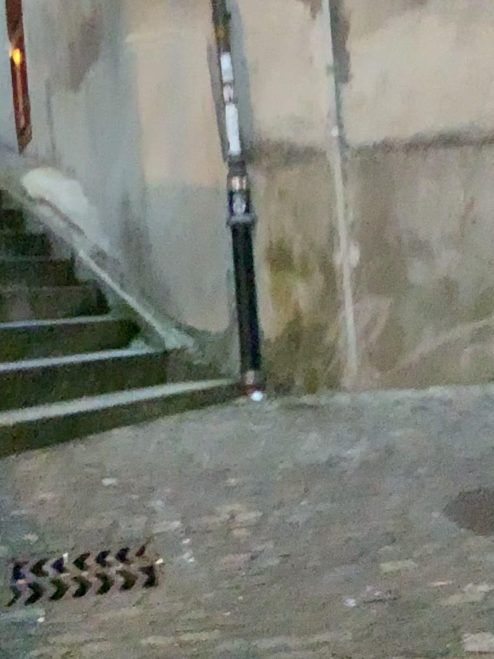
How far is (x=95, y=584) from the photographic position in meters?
2.44

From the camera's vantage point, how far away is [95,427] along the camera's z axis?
442 cm

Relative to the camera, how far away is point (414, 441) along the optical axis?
373 cm

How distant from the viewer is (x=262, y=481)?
3.32 metres

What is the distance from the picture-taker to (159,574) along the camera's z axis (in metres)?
2.47

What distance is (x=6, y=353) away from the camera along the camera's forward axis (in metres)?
4.78

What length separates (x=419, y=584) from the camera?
220 cm
